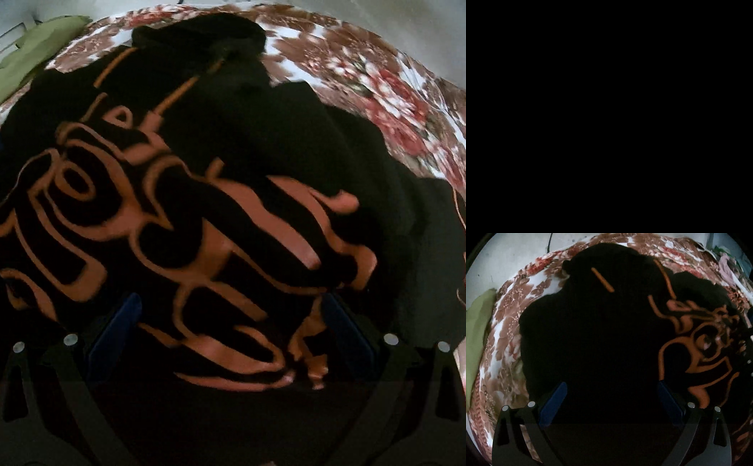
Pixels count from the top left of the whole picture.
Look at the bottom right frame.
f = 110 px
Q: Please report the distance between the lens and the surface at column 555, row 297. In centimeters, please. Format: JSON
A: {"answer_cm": 16.8}
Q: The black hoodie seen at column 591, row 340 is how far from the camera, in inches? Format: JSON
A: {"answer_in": 5.3}
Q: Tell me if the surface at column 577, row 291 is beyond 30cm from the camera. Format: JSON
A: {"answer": false}
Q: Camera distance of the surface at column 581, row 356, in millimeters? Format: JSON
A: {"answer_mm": 128}
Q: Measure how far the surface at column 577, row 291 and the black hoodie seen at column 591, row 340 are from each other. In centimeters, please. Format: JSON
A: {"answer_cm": 10.5}
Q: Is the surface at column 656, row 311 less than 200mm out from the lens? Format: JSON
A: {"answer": true}
